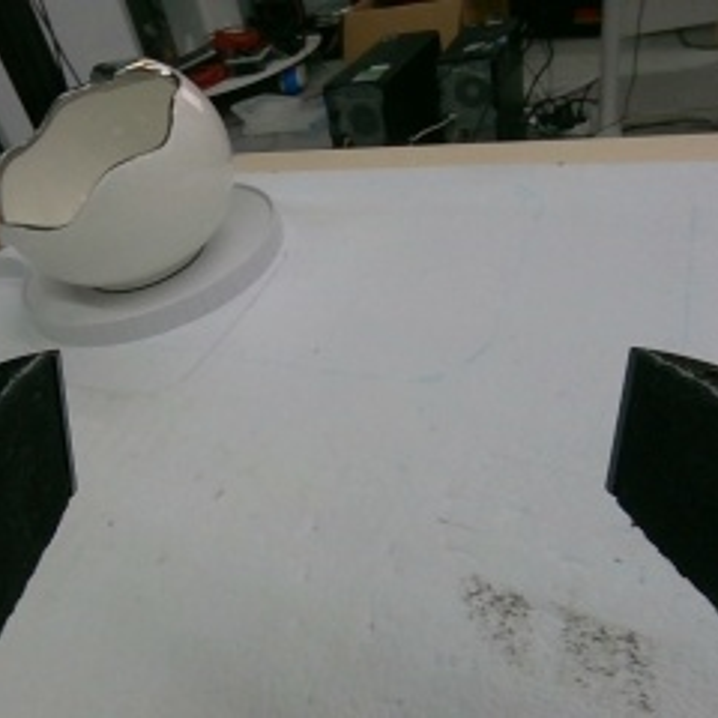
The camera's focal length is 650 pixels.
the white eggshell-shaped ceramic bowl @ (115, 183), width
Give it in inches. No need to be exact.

5 in.

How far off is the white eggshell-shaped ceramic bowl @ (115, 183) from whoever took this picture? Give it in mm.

306 mm.

